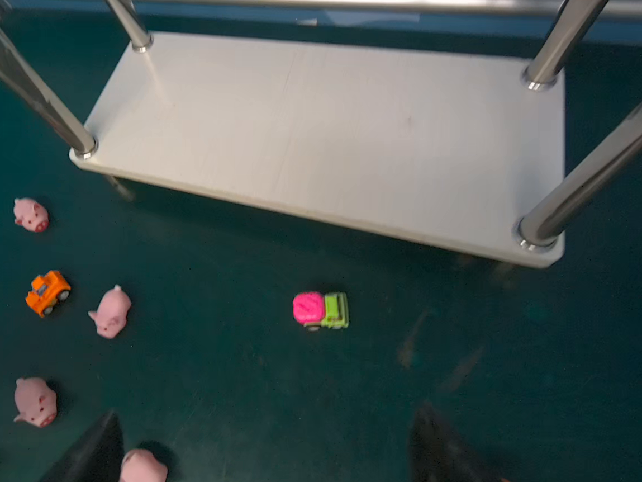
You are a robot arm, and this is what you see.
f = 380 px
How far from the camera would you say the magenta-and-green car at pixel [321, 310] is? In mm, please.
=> About 361mm.
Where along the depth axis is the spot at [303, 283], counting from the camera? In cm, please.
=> Estimated at 40.3cm.
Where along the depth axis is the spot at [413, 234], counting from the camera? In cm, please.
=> 35.1cm or so.
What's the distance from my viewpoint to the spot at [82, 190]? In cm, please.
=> 45.8cm.
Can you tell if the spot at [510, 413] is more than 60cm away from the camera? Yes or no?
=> no
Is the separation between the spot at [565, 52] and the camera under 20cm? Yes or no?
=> no
